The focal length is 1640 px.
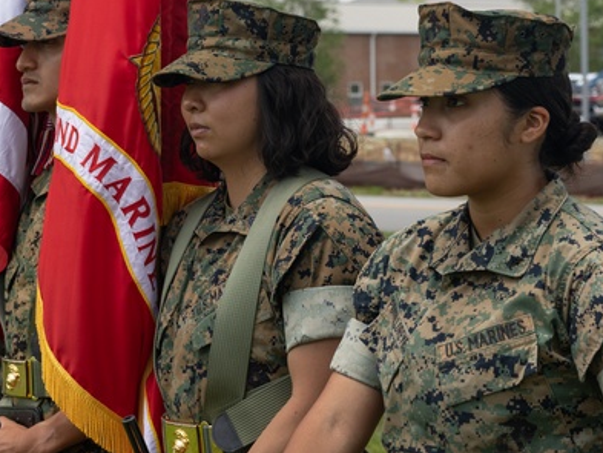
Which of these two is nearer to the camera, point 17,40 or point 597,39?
point 17,40

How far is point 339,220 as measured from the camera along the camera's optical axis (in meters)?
3.30

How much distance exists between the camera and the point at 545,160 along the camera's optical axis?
9.68ft

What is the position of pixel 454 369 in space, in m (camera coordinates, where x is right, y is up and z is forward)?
(0.26, -0.24, 2.80)

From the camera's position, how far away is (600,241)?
277cm

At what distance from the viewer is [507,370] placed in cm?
275

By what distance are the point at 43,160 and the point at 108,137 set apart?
0.64m

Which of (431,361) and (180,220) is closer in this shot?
(431,361)

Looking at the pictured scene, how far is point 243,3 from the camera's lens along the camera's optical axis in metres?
3.44

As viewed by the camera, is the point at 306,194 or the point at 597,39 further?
the point at 597,39

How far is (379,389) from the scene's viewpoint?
119 inches

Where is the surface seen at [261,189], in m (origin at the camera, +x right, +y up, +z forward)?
(-0.08, 0.08, 3.44)

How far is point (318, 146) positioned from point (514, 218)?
67cm

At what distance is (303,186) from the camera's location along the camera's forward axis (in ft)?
11.1

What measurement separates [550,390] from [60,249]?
1519 mm

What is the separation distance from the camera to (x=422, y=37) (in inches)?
118

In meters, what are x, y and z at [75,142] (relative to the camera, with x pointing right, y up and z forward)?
(-0.54, 0.20, 3.90)

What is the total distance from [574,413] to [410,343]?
0.31m

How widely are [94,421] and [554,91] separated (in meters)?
1.42

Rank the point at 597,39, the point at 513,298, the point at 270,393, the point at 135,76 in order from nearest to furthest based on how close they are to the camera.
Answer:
1. the point at 513,298
2. the point at 270,393
3. the point at 135,76
4. the point at 597,39

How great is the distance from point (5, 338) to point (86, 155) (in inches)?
25.3

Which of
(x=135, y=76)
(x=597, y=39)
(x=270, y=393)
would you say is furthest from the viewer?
(x=597, y=39)

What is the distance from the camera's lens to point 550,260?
2.78m
